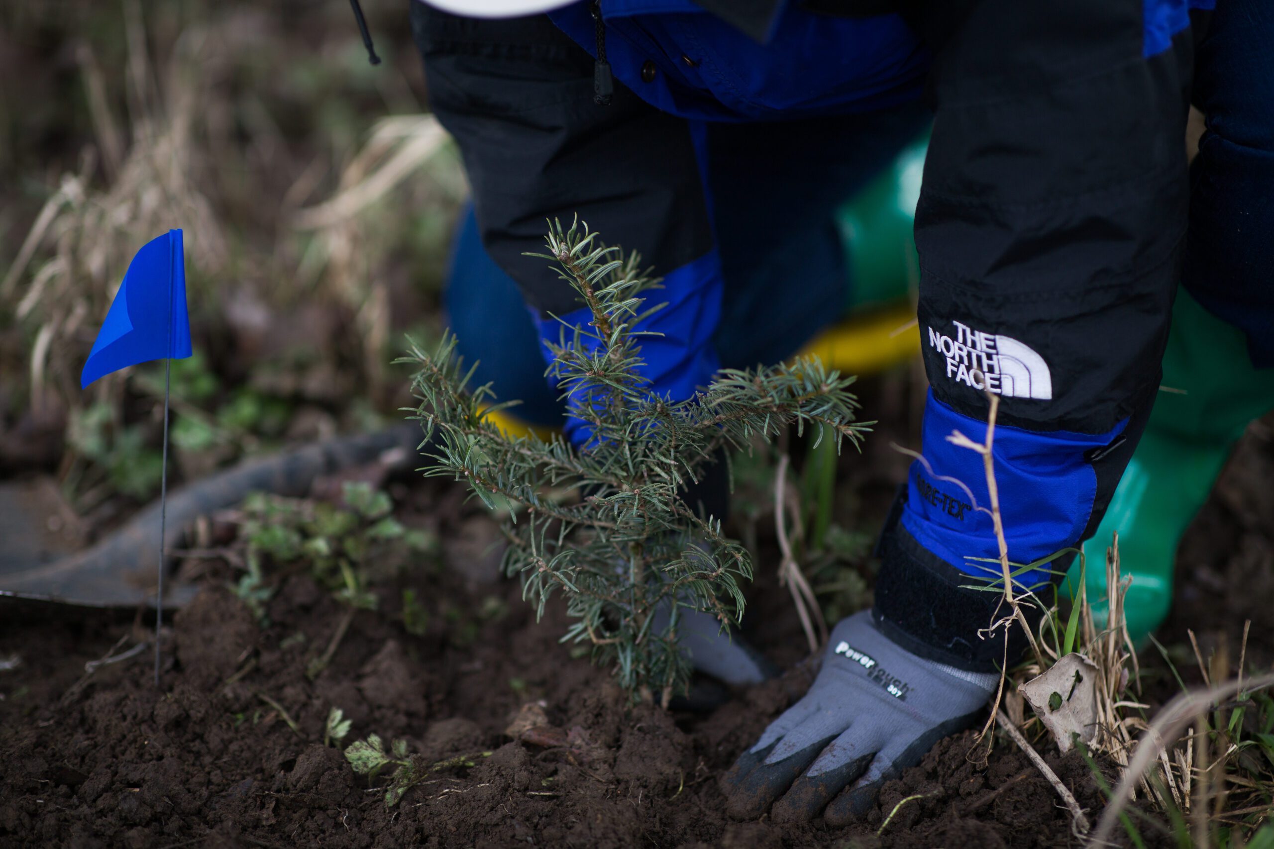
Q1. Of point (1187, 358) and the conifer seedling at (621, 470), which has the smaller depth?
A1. conifer seedling at (621, 470)

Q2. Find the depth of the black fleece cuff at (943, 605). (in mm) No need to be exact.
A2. 629

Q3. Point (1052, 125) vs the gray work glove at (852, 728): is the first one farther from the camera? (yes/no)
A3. No

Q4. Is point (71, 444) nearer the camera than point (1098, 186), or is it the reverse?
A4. point (1098, 186)

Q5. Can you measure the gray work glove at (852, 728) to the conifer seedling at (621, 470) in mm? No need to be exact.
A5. 204

